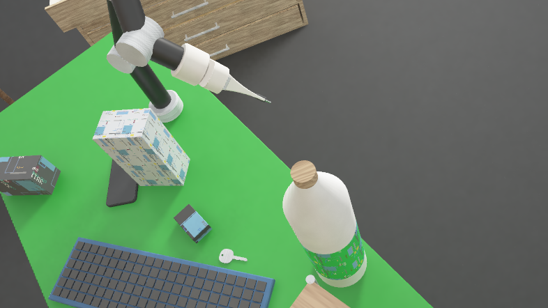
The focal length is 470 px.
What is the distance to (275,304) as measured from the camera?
0.797m

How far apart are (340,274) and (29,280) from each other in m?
1.555

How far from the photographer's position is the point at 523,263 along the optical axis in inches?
55.34

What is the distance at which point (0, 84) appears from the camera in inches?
101.01

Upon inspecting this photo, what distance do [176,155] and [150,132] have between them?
103mm

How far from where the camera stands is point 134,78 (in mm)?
984

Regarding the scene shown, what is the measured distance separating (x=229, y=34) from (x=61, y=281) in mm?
1441

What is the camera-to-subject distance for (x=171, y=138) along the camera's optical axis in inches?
36.84

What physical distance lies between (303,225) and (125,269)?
45.2cm

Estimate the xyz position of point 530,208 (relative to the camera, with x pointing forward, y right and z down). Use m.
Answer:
(1.487, 0.794, 0.168)

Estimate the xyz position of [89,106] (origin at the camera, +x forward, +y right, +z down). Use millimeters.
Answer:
(1187, -468, -121)

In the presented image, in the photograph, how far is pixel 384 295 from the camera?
0.760m

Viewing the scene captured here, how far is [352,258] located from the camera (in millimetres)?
703

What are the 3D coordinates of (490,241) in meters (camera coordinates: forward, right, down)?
(1.463, 0.662, 0.268)

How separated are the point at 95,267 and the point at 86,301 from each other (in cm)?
6.6

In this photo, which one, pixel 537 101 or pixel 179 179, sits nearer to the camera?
pixel 179 179

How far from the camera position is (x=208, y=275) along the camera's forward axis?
0.837m

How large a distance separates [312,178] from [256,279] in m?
0.334

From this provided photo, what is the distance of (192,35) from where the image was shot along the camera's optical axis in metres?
2.024
